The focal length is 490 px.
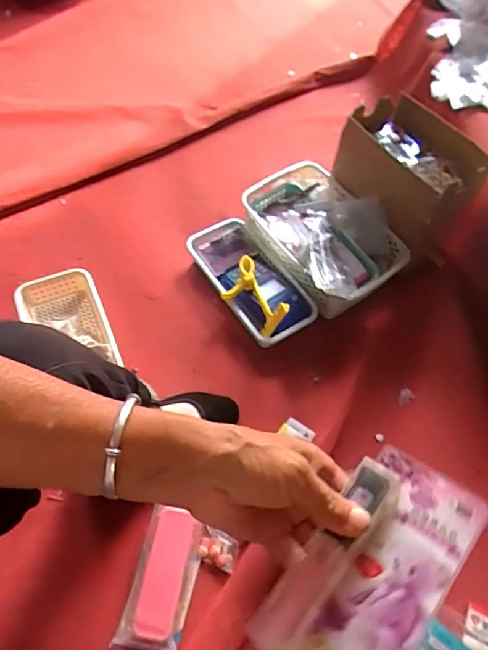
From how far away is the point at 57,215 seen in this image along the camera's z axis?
97.9cm

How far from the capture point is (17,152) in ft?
3.43

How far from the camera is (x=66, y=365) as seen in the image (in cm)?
36.5

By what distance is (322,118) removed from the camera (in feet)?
4.18

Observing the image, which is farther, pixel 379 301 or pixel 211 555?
pixel 379 301

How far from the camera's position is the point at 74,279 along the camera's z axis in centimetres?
86.6

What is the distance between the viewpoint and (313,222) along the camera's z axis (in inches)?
36.75

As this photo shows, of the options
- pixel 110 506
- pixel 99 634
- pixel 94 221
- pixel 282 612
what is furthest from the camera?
pixel 94 221

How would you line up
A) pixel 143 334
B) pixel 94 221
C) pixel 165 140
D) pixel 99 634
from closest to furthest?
pixel 99 634 → pixel 143 334 → pixel 94 221 → pixel 165 140

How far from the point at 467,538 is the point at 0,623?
0.62 m

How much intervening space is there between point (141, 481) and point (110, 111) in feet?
3.62

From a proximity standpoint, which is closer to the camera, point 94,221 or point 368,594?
point 368,594

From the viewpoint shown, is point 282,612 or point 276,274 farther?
point 276,274

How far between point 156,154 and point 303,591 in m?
1.01

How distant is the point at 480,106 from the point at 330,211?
0.40 metres

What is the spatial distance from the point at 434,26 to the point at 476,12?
0.315 ft

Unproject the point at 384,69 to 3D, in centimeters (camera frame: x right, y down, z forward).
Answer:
(37.8, -69.1, 133.1)

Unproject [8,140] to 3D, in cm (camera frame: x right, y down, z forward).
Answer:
(-51.6, -40.4, 107.0)

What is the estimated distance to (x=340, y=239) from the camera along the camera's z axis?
0.89m

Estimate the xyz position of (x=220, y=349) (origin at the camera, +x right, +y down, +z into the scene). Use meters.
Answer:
(-0.042, 0.045, 0.872)

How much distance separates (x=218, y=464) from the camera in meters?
0.28

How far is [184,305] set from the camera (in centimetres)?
89.8

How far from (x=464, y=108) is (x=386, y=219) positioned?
338 mm
